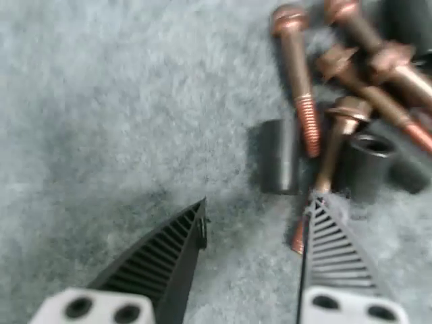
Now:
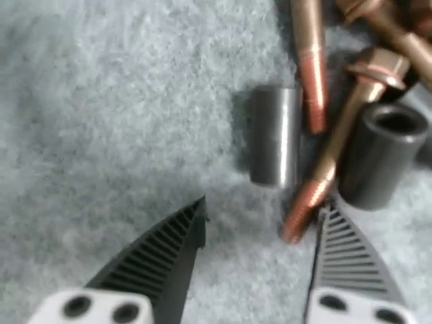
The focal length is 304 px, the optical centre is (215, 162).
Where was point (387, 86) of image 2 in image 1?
[359, 121]
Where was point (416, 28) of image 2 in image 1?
[372, 81]
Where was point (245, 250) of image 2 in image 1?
[255, 258]
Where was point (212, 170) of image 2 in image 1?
[230, 186]
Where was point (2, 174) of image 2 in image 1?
[64, 189]
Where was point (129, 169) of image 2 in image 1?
[165, 185]
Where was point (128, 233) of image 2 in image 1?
hidden
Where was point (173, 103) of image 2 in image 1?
[203, 136]
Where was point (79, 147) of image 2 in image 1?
[129, 168]
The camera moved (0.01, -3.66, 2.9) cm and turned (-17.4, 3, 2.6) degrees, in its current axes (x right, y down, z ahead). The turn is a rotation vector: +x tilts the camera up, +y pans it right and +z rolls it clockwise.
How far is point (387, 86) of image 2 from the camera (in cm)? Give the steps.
In image 1: (359, 121)
Lens distortion: small
With the camera's turn undone = (359, 121) rotated by (17.4, -3, -2.6) degrees = (348, 15)
Disparity in y = 15 - 86 = -71 px
Pixels from centre = 15 - 162 = -147 px
Depth = (focal length * move down - pixels from centre * move ahead) / disparity = (304 * (-3.66) - (-147) * 2.9) / (-71) = (-1112.64 - (-426.3)) / (-71) = -686.34 / (-71) = 9.7 cm
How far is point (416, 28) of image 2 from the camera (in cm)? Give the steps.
In image 1: (372, 81)
Lens distortion: small
With the camera's turn undone = (372, 81) rotated by (17.4, -3, -2.6) degrees = (367, -34)
Disparity in y = -34 - 28 = -62 px
Pixels from centre = -34 - 162 = -196 px
Depth = (focal length * move down - pixels from centre * move ahead) / disparity = (304 * (-3.66) - (-196) * 2.9) / (-62) = (-1112.64 - (-568.4)) / (-62) = -544.24 / (-62) = 8.8 cm
